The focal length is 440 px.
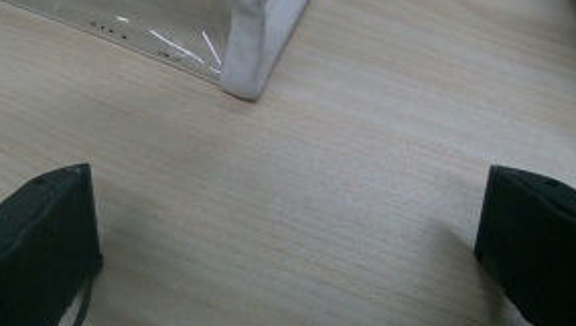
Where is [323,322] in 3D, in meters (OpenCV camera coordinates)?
(0.007, 0.034, 0.096)

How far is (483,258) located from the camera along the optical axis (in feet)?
0.340

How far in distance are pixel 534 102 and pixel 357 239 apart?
0.214 feet

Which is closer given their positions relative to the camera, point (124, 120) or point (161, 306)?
point (161, 306)

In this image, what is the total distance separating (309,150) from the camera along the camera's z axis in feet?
0.377

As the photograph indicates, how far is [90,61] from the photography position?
0.123 metres

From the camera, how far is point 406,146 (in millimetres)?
117

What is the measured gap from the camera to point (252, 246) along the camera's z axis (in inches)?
4.03

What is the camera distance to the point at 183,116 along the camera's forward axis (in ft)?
0.383

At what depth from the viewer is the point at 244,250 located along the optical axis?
0.102m

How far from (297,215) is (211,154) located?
2.7 cm

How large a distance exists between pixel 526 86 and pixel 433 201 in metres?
0.048

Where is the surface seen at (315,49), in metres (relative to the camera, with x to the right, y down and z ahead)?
(0.008, -0.033, 0.130)

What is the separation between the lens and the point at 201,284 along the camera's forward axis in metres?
0.098

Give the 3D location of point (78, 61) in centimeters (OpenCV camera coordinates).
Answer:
(-6.1, -3.0, 12.2)

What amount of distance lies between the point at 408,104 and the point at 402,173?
0.021 metres

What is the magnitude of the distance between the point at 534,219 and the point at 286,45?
81mm

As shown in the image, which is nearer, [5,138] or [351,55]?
[5,138]

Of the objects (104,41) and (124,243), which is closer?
(124,243)

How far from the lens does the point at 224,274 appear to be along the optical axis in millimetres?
99

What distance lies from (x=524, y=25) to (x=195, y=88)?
10.1cm
